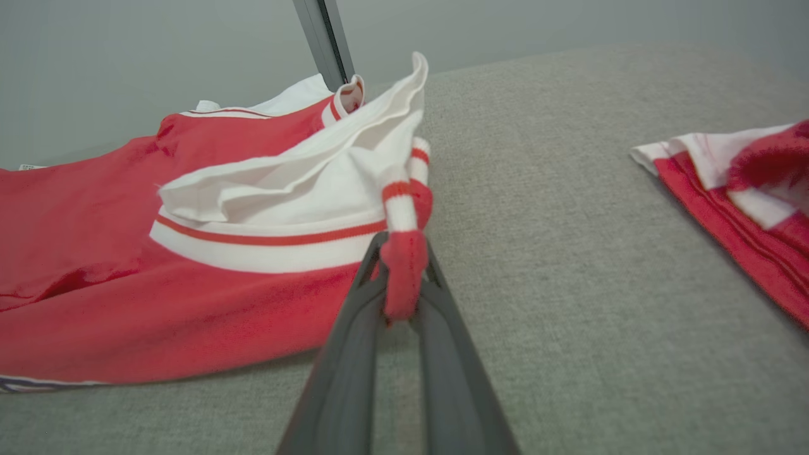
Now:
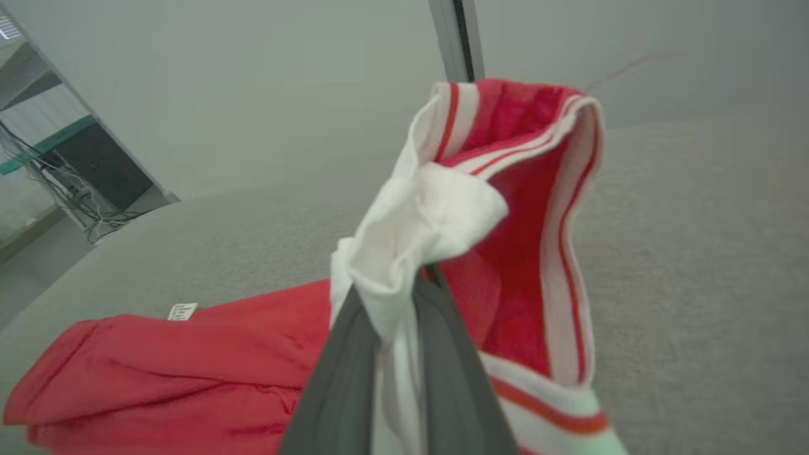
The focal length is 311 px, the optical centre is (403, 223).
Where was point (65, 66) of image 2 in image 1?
out of view
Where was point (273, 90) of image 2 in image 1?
[91, 36]
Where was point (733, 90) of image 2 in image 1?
[561, 45]
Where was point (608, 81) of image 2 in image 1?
[457, 34]
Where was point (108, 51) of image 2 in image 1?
out of view
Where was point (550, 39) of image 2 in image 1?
out of view
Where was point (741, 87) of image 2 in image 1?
[567, 43]
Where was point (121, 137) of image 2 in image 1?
out of view
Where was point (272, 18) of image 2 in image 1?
out of view
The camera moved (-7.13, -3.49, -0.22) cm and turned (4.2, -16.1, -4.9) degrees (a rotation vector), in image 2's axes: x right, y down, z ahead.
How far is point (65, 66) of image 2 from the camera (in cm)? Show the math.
Same point in image 1: out of view, so can't triangulate
Depth by eye ≈ 70.7 cm
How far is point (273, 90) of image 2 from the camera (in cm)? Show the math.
Same point in image 1: (91, 36)
Lens distortion: too large to triangulate
Depth by eye ≈ 64.4 cm
